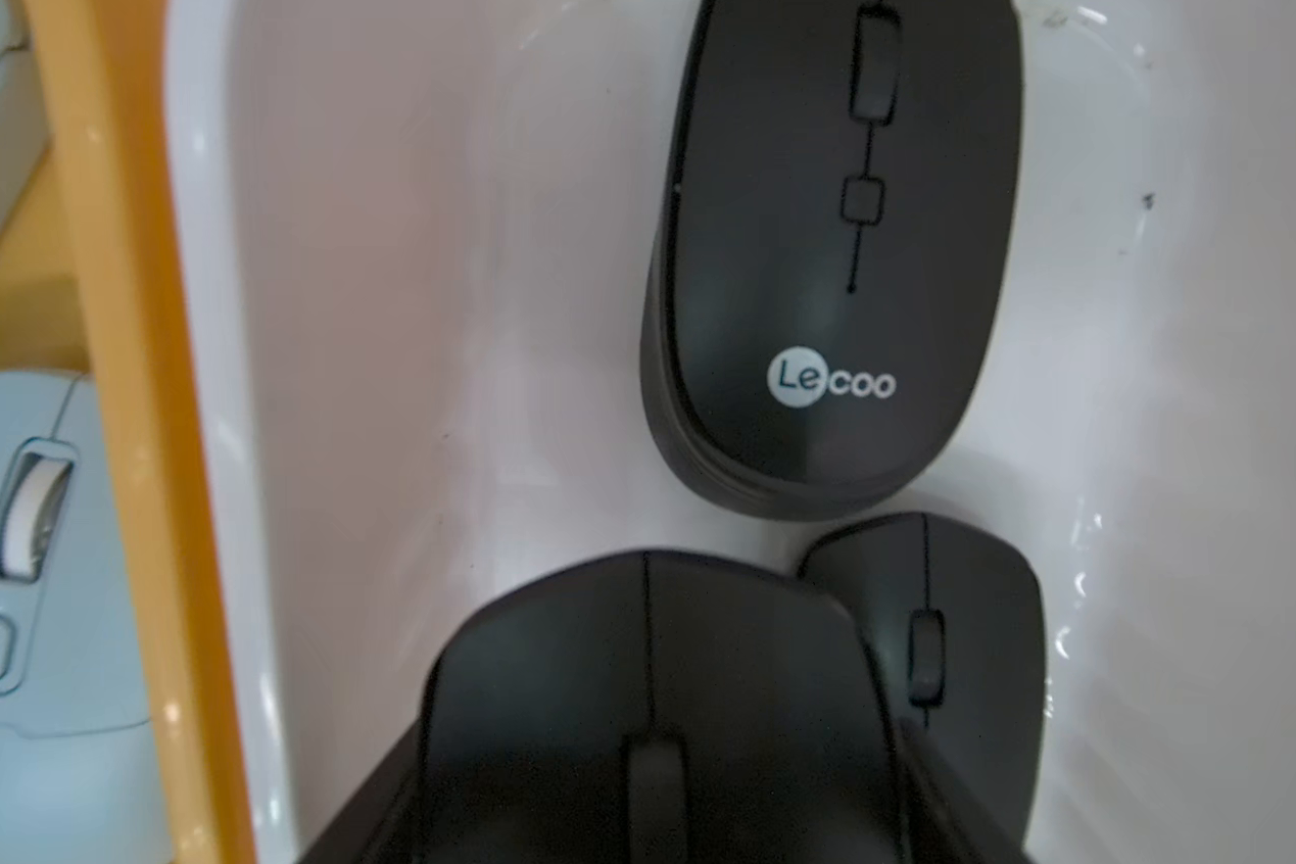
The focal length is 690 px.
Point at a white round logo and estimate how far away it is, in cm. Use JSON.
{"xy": [805, 379], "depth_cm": 10.9}
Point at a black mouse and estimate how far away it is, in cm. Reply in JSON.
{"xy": [846, 136], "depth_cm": 10.4}
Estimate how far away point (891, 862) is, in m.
0.078
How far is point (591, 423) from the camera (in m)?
0.142
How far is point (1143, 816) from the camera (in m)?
0.143
